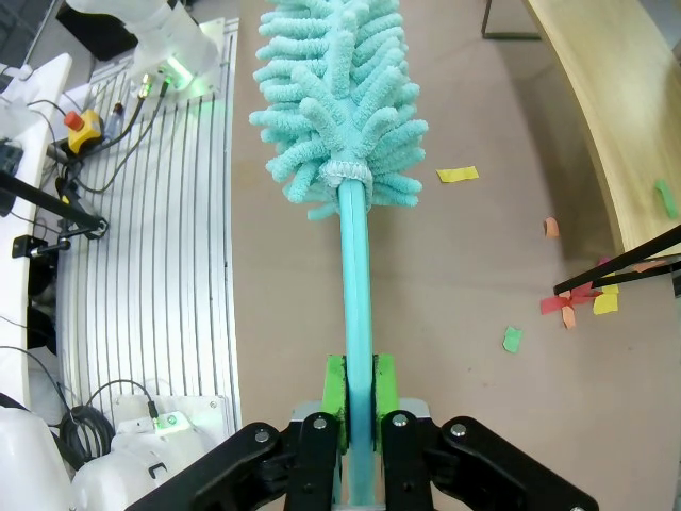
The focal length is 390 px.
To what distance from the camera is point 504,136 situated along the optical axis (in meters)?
0.459

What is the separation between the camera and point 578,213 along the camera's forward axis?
1.391 feet

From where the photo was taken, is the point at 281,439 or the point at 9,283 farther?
the point at 9,283

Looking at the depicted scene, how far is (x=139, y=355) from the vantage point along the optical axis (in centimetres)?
62.5

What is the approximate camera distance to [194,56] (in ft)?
2.205

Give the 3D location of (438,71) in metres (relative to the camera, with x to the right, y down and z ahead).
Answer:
(0.145, -0.276, 0.492)

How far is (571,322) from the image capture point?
39.8 centimetres

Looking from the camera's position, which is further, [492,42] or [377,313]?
[492,42]

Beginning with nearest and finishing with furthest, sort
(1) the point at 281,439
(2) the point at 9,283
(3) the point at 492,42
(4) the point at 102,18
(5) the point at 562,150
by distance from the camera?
1. (1) the point at 281,439
2. (5) the point at 562,150
3. (3) the point at 492,42
4. (2) the point at 9,283
5. (4) the point at 102,18

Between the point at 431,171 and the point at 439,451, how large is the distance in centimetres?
41.6

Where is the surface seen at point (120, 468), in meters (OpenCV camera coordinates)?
(-0.272, 0.256, 0.377)

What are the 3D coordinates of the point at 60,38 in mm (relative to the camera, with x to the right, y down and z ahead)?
(-2074, -1678, 1946)

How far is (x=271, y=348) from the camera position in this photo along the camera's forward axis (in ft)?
1.482

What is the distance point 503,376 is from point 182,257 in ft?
1.798

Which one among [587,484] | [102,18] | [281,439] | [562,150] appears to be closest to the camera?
[281,439]

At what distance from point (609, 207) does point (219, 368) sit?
1.914 ft

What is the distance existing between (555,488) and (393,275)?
0.379m

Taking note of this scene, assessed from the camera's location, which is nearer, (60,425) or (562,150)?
(562,150)

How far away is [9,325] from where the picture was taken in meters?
0.567

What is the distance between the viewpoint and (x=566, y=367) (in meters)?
0.392

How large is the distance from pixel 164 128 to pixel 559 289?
2.503ft

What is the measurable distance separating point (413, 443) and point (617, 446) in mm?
464

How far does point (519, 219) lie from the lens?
43.6cm
